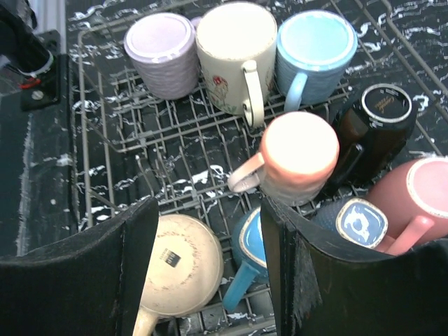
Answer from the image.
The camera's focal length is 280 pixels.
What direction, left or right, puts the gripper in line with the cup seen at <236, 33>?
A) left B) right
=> B
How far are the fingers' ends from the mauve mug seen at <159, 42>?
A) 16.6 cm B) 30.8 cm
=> B
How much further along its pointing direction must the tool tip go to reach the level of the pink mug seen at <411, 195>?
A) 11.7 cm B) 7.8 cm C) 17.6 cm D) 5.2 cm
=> D
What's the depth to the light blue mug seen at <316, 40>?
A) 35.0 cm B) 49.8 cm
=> A
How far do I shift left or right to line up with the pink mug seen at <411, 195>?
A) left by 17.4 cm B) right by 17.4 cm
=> B
